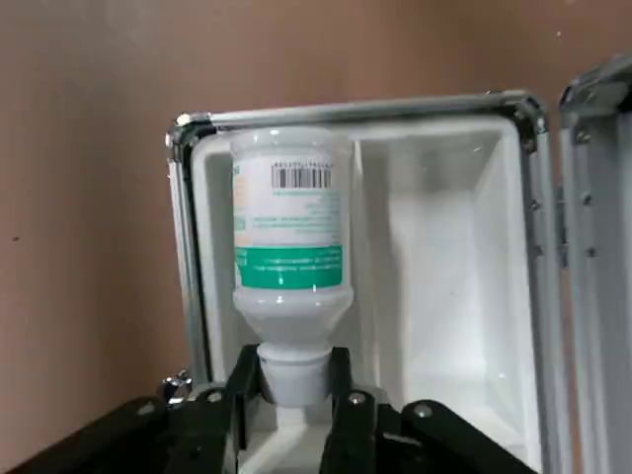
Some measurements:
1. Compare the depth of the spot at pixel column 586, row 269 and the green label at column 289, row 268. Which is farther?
spot at pixel column 586, row 269
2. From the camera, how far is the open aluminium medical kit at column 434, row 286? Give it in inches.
7.9
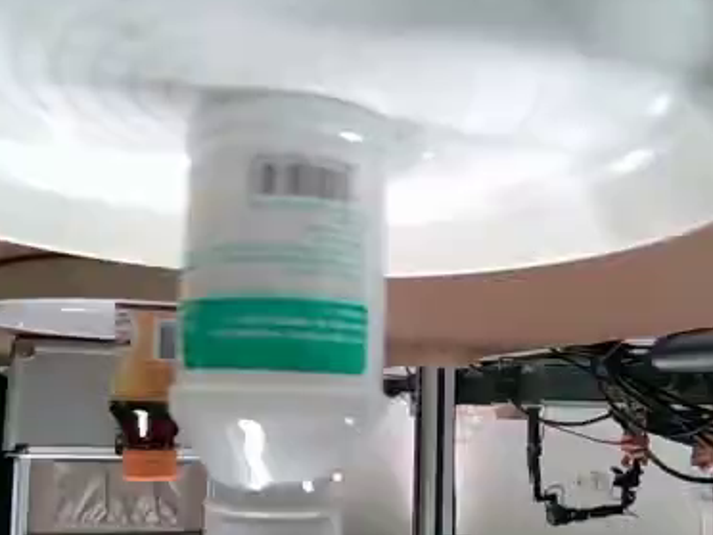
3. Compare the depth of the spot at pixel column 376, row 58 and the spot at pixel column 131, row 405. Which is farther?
spot at pixel column 131, row 405
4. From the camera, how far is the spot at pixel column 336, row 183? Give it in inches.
5.7
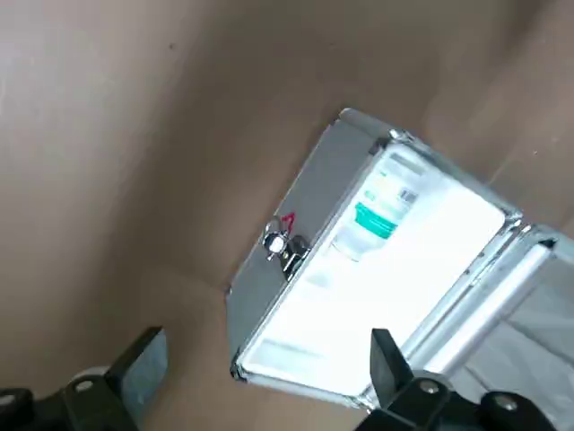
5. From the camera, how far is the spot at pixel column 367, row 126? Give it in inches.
10.7
